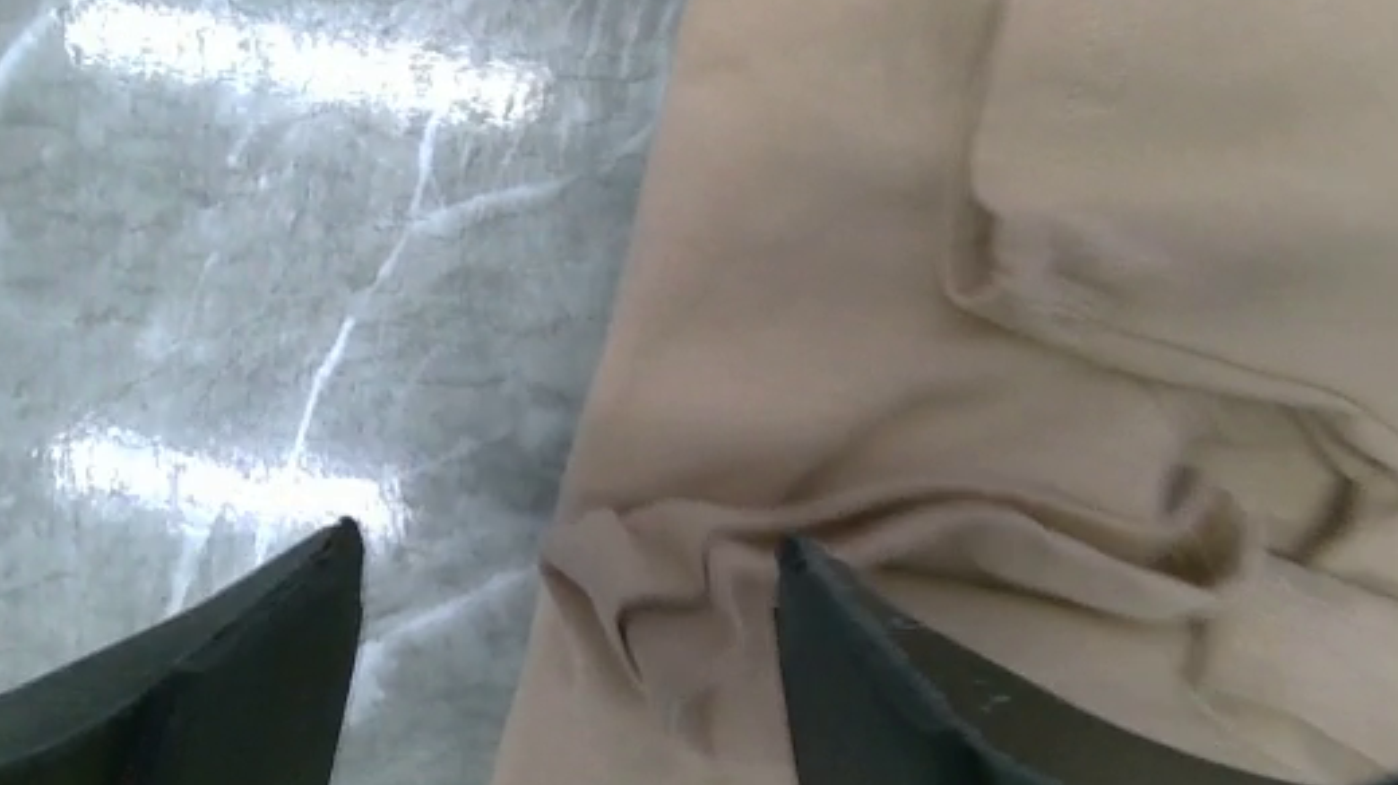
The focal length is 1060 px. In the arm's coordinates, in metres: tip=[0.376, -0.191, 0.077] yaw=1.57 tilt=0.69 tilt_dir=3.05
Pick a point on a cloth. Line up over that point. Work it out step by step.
Cloth: at (1052, 248)
Going straight down, the gripper lands at: (559, 469)
Gap right in the picture ≈ 0.085 m
Gap up in the picture ≈ 0.043 m
Picture right, in the arm's axes = (cos(yaw), sin(yaw)) = (cos(1.57), sin(1.57)) = (0.001, 1.000)
Picture up, in the arm's axes = (-sin(yaw), cos(yaw)) = (-1.000, 0.001)
Move = gap right × picture right + gap up × picture up = 0.085 × (0.001, 1.000) + 0.043 × (-1.000, 0.001) = (-0.043, 0.085) m
New position = tip + move = (0.376, -0.191) + (-0.043, 0.085) = (0.333, -0.106) m
Distance to move = √((-0.043)² + 0.085²) = 0.095 m
Lined up already (within 0.02 m)? 0.095 ≥ 0.02, so no
